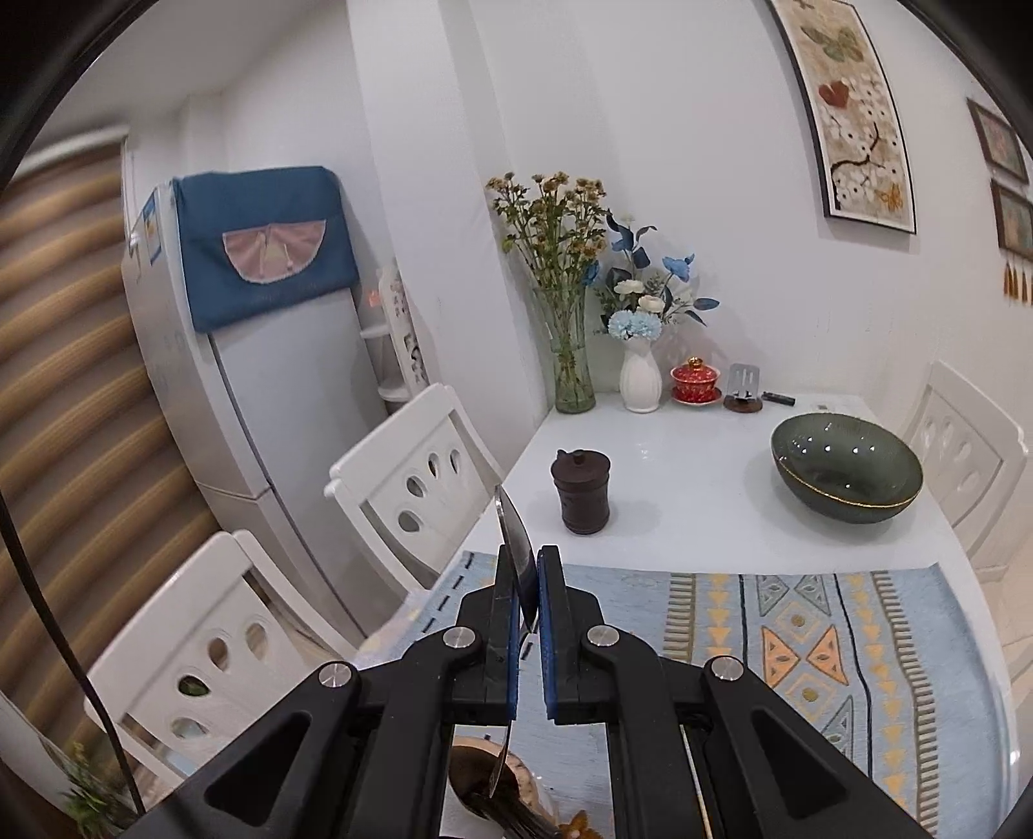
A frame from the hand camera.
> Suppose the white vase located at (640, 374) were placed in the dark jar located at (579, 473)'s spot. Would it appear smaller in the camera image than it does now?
no
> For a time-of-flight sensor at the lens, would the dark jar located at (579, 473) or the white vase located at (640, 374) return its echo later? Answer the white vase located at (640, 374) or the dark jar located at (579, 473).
the white vase
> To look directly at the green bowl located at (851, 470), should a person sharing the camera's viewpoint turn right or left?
right
